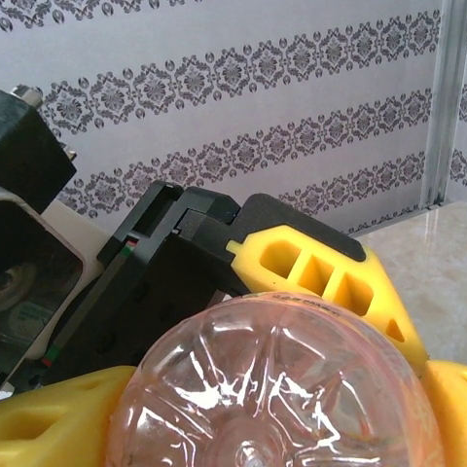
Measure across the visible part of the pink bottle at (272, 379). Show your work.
Physical size ≈ 6.1 cm
Opposite edges: (131, 379), (416, 379)
Size in pixels = 416 - 131 = 285 px
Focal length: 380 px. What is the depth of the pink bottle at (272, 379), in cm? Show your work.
Distance from the camera = focal length × physical size / size in pixels = 380 × 6.1 / 285 = 8.1 cm
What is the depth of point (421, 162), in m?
0.839
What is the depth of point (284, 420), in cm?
7.7
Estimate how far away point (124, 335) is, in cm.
10.9
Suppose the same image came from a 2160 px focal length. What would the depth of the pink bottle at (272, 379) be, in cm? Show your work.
Distance from the camera = focal length × physical size / size in pixels = 2160 × 6.1 / 285 = 46.2 cm
